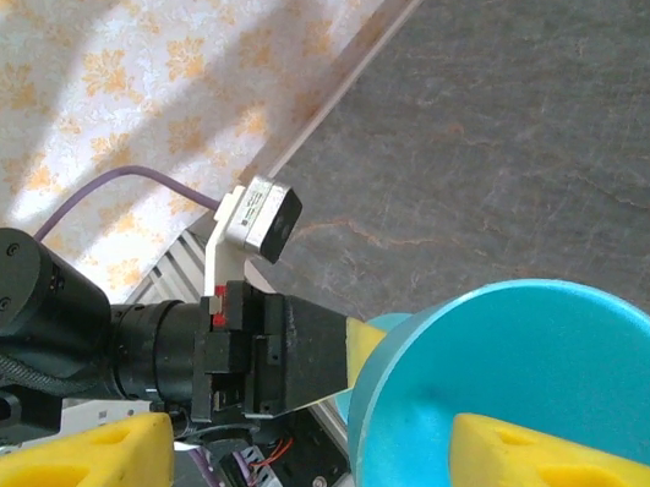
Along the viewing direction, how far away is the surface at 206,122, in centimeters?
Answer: 62.6cm
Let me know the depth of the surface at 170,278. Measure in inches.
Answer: 26.5in
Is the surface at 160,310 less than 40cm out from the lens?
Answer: yes
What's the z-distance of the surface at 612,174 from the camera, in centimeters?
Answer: 42.6cm
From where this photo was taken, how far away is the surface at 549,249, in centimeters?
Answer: 42.9cm
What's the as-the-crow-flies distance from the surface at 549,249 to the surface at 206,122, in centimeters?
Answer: 43.7cm
